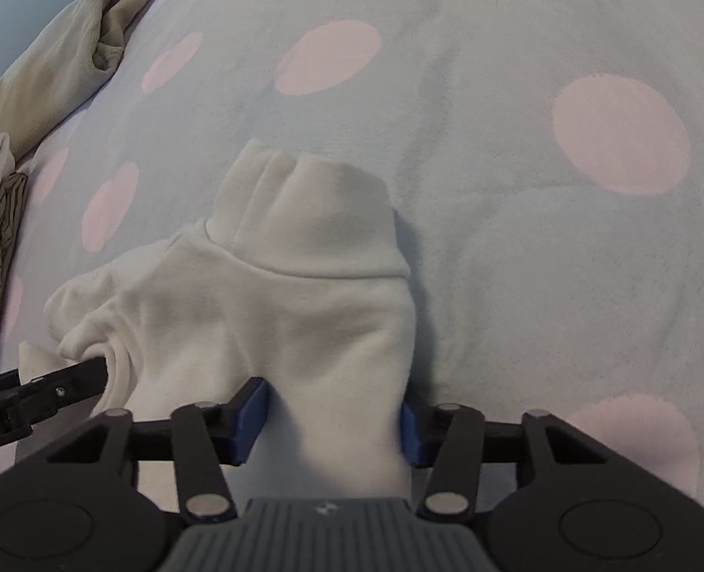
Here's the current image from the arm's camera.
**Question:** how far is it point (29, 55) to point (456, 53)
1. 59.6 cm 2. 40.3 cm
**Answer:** 1. 59.6 cm

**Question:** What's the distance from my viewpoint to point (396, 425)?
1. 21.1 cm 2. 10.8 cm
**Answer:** 2. 10.8 cm

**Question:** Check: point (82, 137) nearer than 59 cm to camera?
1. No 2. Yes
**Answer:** 2. Yes

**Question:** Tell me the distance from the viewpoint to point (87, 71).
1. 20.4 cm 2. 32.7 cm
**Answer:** 2. 32.7 cm

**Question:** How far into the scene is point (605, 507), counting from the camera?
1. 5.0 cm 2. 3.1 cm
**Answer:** 1. 5.0 cm

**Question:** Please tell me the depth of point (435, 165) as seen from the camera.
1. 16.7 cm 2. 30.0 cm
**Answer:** 1. 16.7 cm

